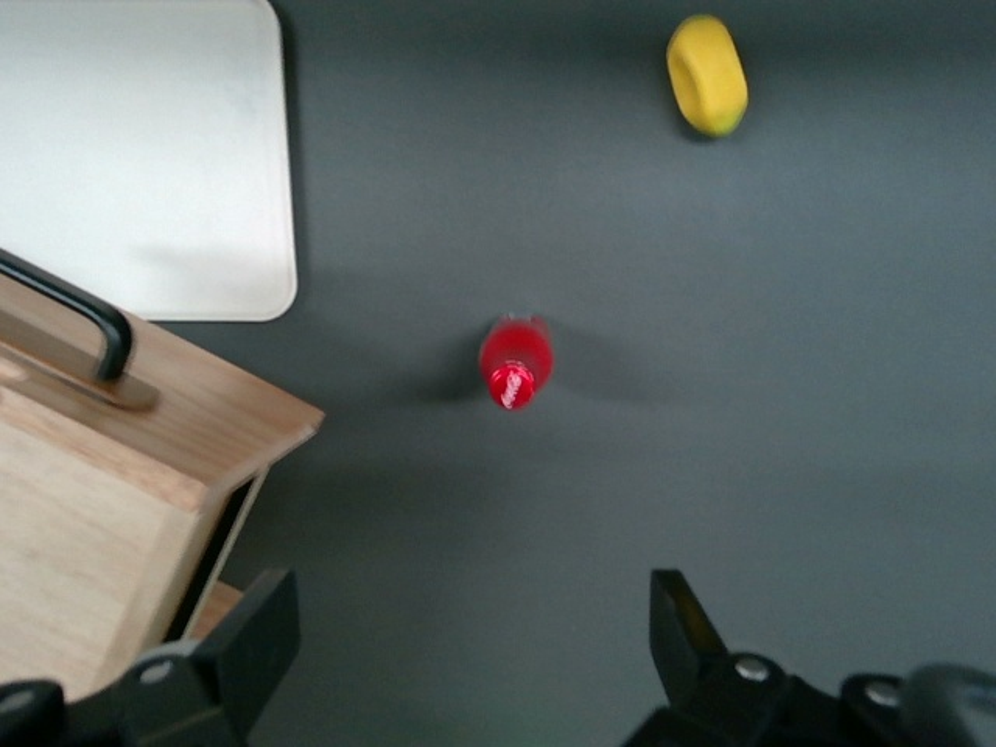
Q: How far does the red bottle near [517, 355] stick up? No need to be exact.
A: It stands 161 mm high.
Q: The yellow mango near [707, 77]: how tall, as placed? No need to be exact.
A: Its top is 51 mm up.
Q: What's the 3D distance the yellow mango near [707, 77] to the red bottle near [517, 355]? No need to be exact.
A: Close to 259 mm.
